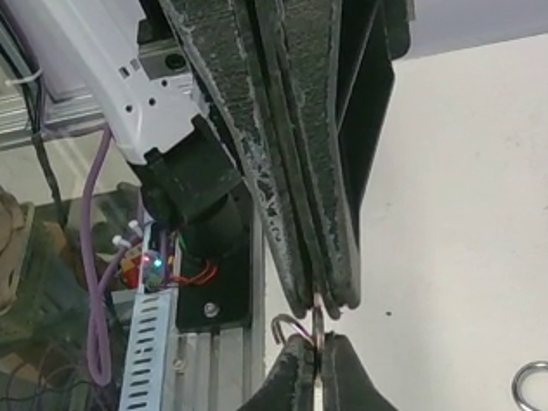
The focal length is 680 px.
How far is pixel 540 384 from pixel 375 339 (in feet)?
0.446

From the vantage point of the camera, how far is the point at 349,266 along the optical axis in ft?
0.467

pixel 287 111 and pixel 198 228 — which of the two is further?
pixel 198 228

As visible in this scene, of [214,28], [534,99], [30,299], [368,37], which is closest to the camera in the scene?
[214,28]

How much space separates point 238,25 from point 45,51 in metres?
0.801

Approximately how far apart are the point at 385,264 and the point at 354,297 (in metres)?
0.467

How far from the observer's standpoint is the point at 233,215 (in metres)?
0.628

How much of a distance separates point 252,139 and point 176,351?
49.1 cm

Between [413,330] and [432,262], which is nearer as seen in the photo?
[413,330]

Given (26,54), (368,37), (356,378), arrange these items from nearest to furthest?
(356,378) < (368,37) < (26,54)

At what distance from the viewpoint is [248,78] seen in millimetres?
137

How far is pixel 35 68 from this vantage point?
87.9 centimetres

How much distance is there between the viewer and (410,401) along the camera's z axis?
0.508 m

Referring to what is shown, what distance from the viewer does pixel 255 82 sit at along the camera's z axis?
0.138 metres

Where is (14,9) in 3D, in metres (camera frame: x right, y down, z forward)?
(-0.301, -0.227, 0.834)

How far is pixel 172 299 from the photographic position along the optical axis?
2.108 ft

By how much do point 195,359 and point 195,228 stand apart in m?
0.117

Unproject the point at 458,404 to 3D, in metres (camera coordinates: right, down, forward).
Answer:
(0.141, 0.152, 0.496)

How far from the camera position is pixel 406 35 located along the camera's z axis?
18.9 cm

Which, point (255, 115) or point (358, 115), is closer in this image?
point (255, 115)

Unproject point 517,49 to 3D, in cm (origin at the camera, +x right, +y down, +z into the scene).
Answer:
(27.5, -17.5, 75.7)

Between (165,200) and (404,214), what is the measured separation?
0.737ft

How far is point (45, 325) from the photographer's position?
1005 millimetres
